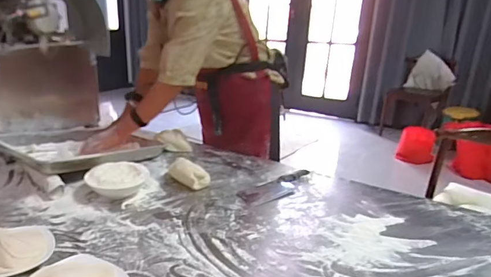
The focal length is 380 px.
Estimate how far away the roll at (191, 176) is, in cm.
110.7
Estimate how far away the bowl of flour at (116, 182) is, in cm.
105.2
